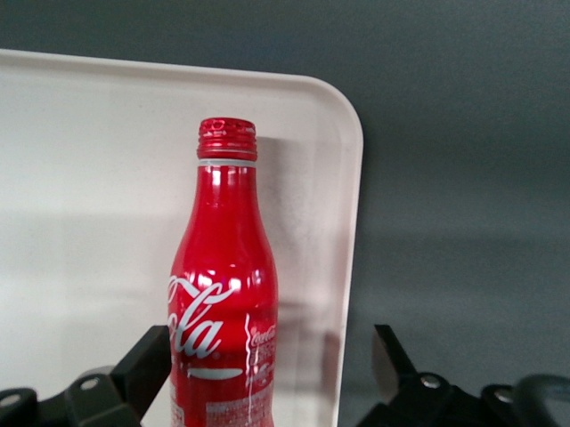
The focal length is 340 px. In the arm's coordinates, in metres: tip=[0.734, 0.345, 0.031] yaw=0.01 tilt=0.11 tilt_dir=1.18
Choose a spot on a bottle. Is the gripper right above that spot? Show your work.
Bottle: at (222, 294)
Going straight down, the gripper lands at: (267, 331)
Error right in the image ≈ -0.018 m
Error up in the image ≈ 0.022 m
Image right, in the arm's axes = (cos(yaw), sin(yaw)) = (cos(0.01), sin(0.01)) = (1.000, 0.010)
Image up, in the arm's axes = (-sin(yaw), cos(yaw)) = (-0.010, 1.000)
Move = error right * image right + error up * image up = -0.018 * (1.000, 0.010) + 0.022 * (-0.010, 1.000) = (-0.018, 0.022) m
Target = tip + move = (0.734, 0.345) + (-0.018, 0.022) = (0.716, 0.367) m
Distance to move = sqrt((-0.018)^2 + 0.022^2) = 0.028 m
Lined up (within 0.02 m)? 0.028 >= 0.02, so no
